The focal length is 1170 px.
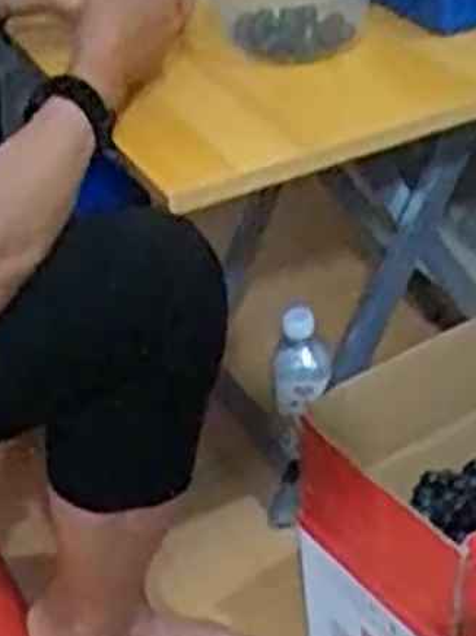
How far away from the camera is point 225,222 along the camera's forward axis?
1.361 metres

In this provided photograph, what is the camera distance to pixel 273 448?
125.2cm

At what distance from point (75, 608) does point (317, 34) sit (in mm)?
526

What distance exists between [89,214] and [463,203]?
0.851 m

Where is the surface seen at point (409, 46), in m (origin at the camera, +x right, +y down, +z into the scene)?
(0.145, -0.225, 1.021)

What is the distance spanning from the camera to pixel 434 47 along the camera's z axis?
1.021 m

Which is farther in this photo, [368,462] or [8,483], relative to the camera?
[8,483]

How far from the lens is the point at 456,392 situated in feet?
3.325

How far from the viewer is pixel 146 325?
2.737ft

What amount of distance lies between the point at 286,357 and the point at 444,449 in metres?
0.262

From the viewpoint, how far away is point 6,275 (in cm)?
75.7

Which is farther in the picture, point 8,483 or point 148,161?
point 8,483

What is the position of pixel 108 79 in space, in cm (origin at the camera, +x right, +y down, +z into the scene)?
(-9.7, -17.7, 92.3)

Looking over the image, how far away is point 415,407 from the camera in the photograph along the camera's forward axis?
100.0 centimetres

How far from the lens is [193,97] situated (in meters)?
1.037

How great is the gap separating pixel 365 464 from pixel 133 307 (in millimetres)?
289

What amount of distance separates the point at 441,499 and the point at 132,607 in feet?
0.939

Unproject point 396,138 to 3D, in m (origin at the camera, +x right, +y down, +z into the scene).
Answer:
(0.115, -0.129, 0.873)

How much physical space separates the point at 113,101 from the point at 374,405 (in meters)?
0.319

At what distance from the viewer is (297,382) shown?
1.278 m
